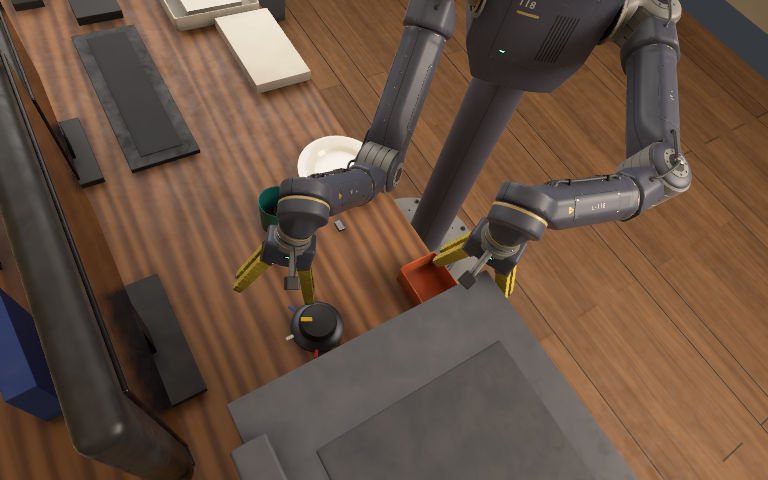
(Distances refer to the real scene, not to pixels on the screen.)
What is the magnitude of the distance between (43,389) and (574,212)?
947 mm

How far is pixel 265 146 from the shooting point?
1408mm

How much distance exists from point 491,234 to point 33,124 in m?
0.69

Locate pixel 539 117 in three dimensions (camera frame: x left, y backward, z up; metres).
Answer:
(-0.882, -2.810, 0.695)

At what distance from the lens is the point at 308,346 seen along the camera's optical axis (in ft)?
3.70

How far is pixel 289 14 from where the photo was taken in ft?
9.41

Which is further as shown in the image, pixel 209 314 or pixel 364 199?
pixel 209 314

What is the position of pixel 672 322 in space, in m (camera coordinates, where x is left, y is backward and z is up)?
(-1.323, -2.273, -0.378)

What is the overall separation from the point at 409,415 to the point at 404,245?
2.115 ft

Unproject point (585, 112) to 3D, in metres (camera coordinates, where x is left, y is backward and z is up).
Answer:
(-1.180, -2.904, 0.747)

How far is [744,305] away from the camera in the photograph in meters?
2.40

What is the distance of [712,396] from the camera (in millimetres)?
2119

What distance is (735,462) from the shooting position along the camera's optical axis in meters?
1.99

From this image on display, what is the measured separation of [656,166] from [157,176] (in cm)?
115.4

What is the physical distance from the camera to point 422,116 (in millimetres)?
2648

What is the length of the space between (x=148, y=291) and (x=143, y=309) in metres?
0.04

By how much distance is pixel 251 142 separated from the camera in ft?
4.61

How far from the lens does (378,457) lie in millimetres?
693

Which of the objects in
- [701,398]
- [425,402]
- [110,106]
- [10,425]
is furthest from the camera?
[701,398]

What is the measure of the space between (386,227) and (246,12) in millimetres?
891

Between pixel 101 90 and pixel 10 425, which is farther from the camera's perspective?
pixel 101 90

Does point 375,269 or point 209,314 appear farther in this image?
point 375,269

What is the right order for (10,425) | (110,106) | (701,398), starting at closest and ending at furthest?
(10,425) → (110,106) → (701,398)
